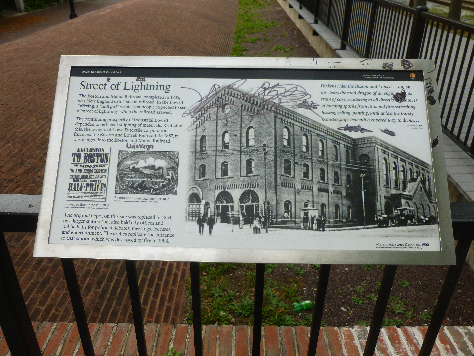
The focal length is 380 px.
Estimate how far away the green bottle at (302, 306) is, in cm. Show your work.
Endpoints: (293, 307), (314, 303)
Physical size ≈ 20.0 cm
Size in pixels = √((314 − 293)² + (307 − 303)²) = 21 px
Depth = focal length × physical size ÷ size in pixels = 380 × 20.0 ÷ 21 = 361.9 cm
